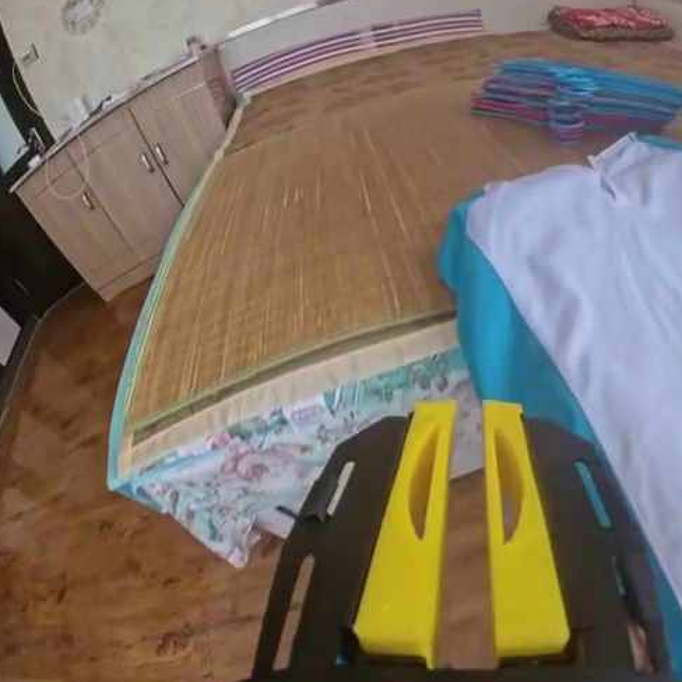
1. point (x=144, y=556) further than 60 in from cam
No.
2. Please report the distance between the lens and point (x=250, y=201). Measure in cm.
93.1 cm.
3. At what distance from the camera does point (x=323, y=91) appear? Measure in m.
1.552 m.
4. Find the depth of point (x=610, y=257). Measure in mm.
408 mm.
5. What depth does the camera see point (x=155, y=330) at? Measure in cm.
71.2 cm.
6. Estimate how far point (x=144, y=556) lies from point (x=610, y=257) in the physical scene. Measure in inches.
56.6 in.
